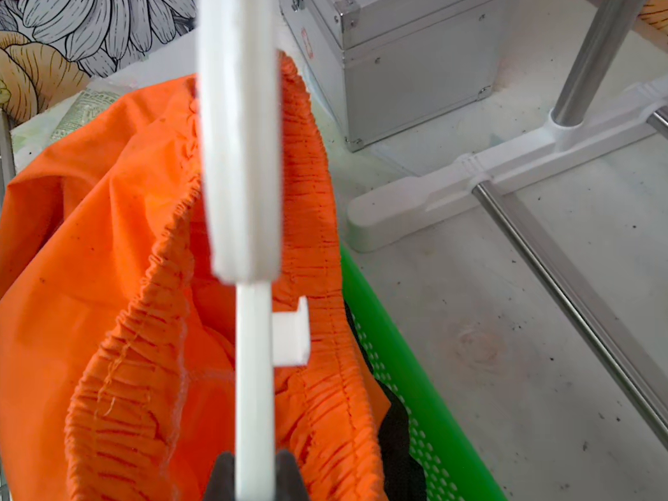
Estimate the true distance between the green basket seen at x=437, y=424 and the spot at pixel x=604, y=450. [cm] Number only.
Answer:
15
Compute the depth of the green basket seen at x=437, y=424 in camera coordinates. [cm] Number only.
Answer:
27
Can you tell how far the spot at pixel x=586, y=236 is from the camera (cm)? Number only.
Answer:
42
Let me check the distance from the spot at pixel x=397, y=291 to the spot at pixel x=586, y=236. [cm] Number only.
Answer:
17
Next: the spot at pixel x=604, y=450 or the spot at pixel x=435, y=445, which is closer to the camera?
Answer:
spot at pixel x=435, y=445
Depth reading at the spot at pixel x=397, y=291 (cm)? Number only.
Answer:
41
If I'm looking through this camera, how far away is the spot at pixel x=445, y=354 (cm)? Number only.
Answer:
38
